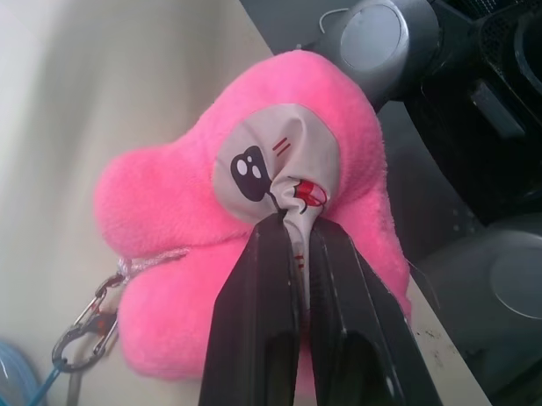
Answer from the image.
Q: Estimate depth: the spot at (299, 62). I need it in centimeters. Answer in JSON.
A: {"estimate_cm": 9.8}
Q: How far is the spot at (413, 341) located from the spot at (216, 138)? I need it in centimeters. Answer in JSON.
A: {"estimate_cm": 7.3}
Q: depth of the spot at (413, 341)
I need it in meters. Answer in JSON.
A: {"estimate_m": 0.061}
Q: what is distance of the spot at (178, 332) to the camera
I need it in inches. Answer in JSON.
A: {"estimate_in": 3.6}
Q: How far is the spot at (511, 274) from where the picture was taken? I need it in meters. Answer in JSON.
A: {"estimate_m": 0.279}
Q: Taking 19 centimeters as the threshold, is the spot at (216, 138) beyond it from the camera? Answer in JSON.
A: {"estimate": false}
